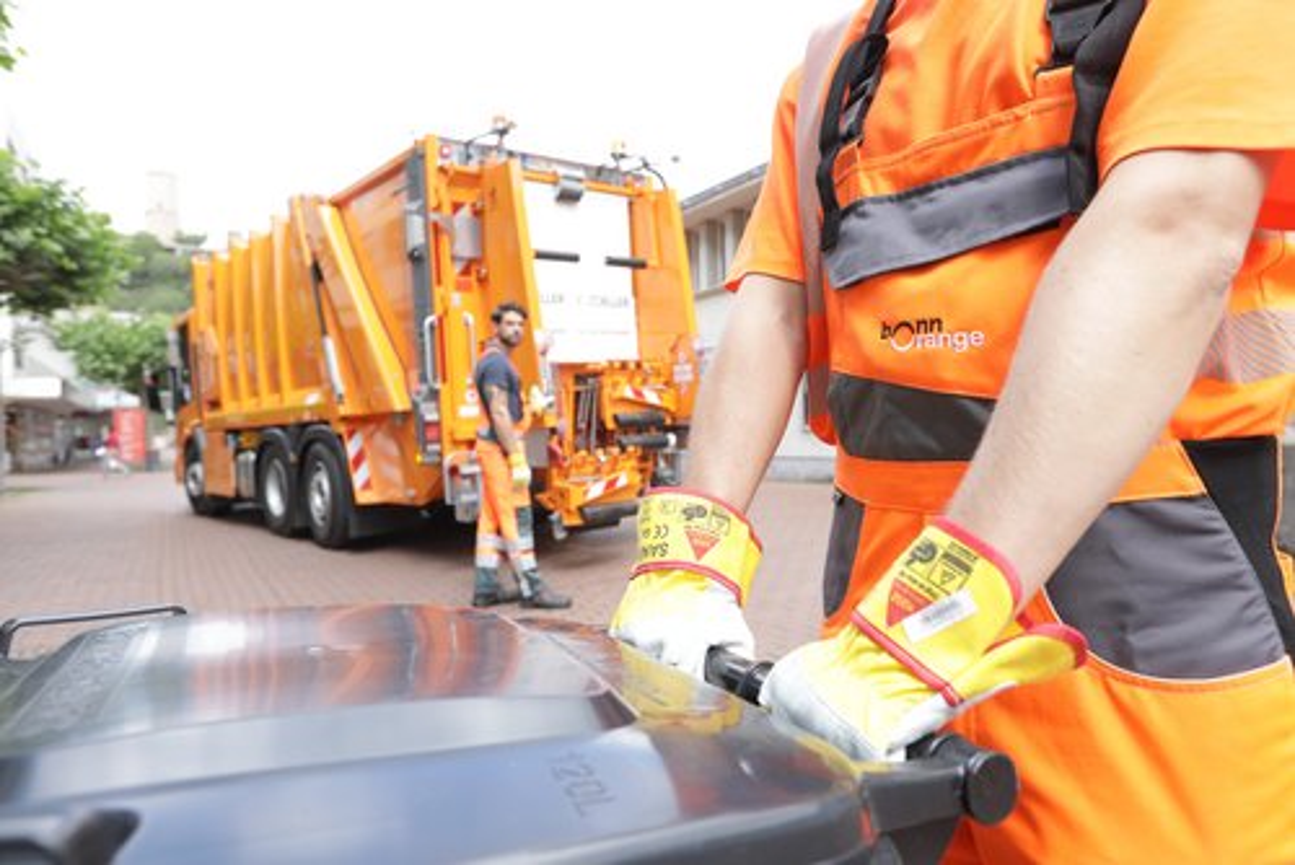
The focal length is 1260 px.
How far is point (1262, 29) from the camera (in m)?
1.105
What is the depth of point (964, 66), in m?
1.336
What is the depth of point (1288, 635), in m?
1.270
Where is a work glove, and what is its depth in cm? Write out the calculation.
Position in the image: (920, 651)
Opposite edges: (780, 716), (1019, 599)
Apparent size = √((1019 - 780)² + (716 - 599)²) = 266 px
True size ≈ 23.9 cm
Depth = focal length · true size / apparent size = 1260 · 23.9 / 266 = 113.2 cm
